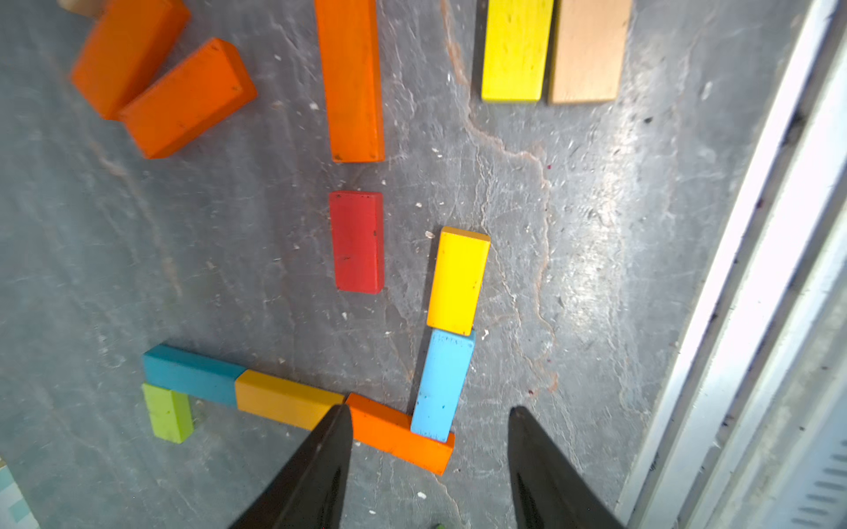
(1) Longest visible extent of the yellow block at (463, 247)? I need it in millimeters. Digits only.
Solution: 61
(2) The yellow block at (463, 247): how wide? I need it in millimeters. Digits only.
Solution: 28
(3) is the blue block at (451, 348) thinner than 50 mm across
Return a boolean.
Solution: true
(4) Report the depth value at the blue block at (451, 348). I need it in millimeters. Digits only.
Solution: 192
